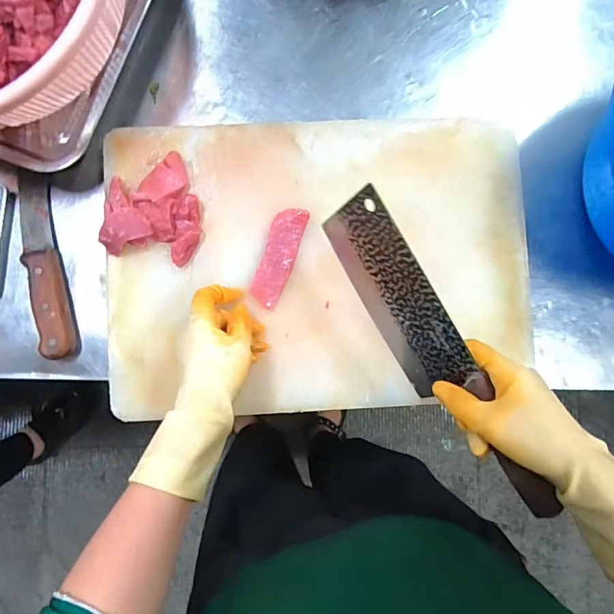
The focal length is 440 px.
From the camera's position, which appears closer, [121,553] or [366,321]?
[121,553]

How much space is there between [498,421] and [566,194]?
307mm

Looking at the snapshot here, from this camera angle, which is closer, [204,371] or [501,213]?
[204,371]

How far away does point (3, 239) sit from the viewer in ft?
1.551

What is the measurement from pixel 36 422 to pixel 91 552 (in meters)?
1.025

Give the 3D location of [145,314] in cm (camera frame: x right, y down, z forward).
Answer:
(-16.8, 0.7, 46.1)

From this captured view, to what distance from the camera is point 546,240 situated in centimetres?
50.9

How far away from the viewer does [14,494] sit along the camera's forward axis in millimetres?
1208

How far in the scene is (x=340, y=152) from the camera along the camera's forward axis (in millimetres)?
474

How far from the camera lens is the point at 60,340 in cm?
45.6

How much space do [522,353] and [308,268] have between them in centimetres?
24.6

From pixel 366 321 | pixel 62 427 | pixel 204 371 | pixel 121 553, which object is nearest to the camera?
pixel 121 553

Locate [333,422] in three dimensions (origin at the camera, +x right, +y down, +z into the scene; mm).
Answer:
(73, 313, 1199)

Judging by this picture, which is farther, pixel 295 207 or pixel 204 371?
pixel 295 207

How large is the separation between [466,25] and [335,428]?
3.149ft

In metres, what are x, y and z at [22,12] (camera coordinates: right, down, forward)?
(-0.273, -0.282, 0.426)

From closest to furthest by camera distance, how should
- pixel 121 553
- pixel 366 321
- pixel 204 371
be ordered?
pixel 121 553, pixel 204 371, pixel 366 321

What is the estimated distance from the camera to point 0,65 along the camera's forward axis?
44.4 centimetres

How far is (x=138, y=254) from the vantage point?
466 millimetres

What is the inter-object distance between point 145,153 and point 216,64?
5.21 inches

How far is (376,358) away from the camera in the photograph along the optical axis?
0.470m

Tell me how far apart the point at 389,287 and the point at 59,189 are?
0.376m

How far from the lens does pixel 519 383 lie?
33.3cm
